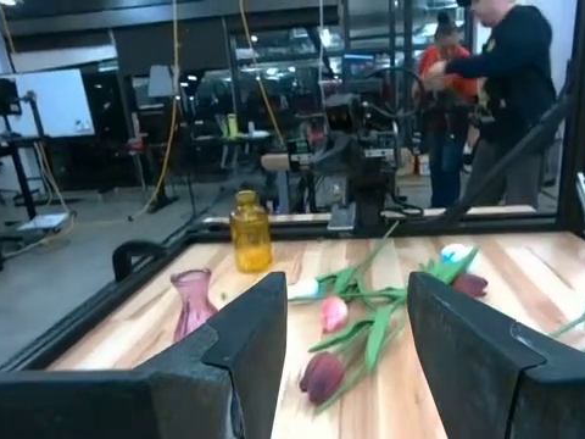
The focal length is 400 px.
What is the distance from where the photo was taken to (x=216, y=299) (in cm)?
57.1

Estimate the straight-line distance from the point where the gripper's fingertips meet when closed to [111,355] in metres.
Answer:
0.435

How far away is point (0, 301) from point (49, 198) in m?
2.666

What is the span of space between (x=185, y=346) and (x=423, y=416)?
12.59 inches

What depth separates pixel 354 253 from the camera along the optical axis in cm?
69.5

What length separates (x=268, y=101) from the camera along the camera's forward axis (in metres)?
4.678

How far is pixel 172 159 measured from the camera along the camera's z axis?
15.683 ft

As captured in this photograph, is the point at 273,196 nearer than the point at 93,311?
No

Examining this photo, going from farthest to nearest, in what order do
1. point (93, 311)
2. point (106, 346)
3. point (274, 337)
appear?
1. point (93, 311)
2. point (106, 346)
3. point (274, 337)

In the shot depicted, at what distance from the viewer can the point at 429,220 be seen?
29.43 inches

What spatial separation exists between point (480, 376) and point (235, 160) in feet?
16.872

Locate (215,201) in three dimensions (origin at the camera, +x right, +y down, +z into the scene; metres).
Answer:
(-0.938, -0.216, 4.880)

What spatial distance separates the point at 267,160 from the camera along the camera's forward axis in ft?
6.789

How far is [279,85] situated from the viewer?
4.738 meters

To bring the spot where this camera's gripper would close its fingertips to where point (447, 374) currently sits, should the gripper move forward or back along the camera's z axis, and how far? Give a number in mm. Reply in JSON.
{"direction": "back", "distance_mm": 29}

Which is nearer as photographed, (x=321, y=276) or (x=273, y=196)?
(x=321, y=276)

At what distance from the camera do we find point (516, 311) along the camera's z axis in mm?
460

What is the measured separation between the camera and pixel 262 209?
65.4cm

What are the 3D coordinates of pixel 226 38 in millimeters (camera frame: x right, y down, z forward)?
(-783, -2150, 4731)

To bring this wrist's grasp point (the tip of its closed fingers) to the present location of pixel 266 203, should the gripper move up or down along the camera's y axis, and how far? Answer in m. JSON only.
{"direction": "up", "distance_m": 0.140}

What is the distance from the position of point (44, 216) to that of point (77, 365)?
4534 millimetres

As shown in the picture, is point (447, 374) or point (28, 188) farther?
point (28, 188)

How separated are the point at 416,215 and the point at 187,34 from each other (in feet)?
15.788

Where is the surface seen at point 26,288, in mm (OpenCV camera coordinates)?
(-1903, 493, 2890)

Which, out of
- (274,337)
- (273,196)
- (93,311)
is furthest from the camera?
(273,196)

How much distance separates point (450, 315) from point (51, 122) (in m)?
5.996

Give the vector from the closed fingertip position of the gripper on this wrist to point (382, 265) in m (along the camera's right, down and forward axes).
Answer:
(0.130, 0.053, 0.522)
